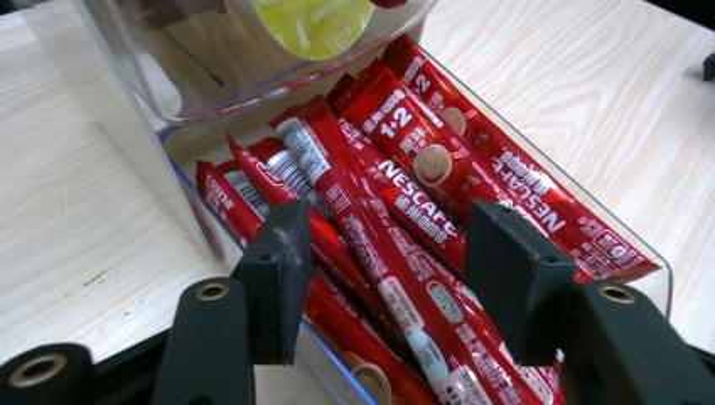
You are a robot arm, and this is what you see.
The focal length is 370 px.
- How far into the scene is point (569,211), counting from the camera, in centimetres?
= 14.8
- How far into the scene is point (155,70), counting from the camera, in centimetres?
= 8.8
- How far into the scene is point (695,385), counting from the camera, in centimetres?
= 4.7
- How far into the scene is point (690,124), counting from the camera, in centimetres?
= 29.3
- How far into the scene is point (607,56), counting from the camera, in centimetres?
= 33.5
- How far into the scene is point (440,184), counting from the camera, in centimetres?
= 13.6
